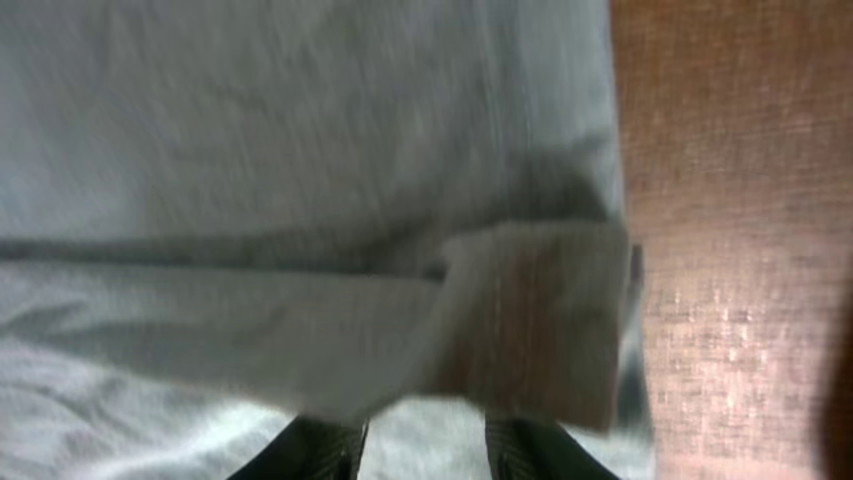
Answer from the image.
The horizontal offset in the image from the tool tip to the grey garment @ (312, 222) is one inch left.
